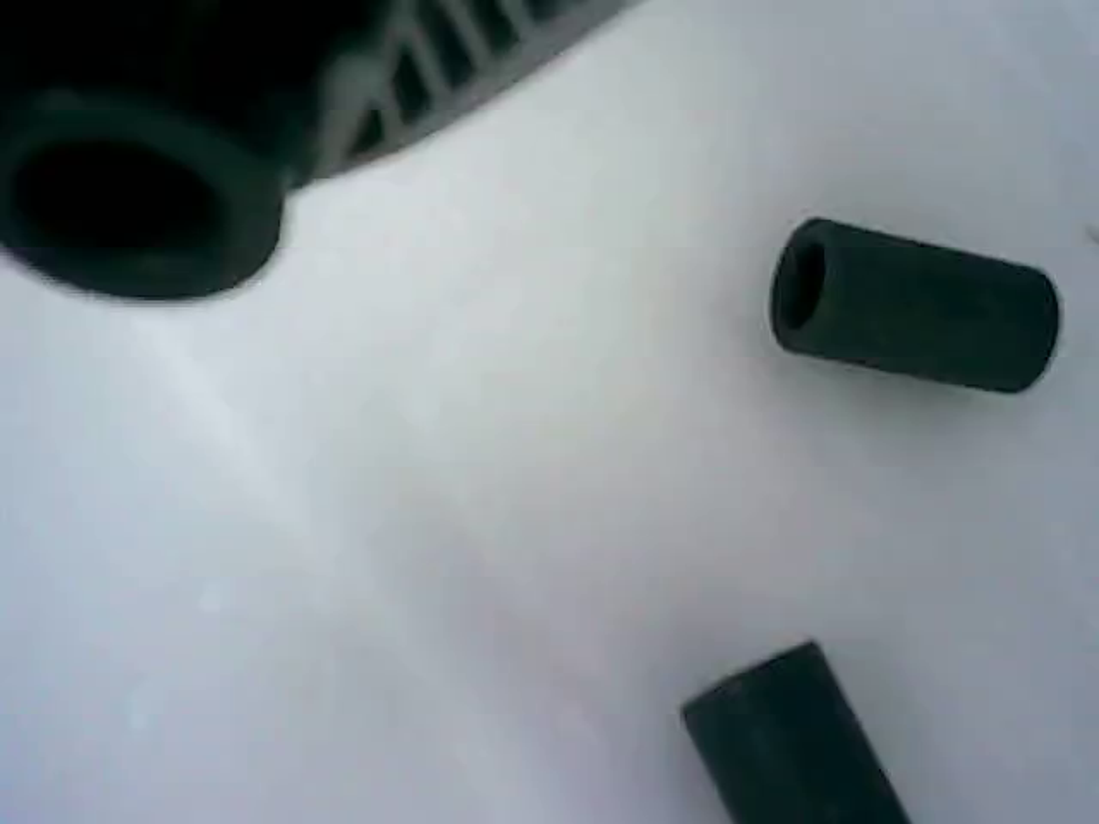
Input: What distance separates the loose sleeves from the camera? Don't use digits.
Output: eleven centimetres
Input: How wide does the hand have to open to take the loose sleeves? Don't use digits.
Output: two centimetres
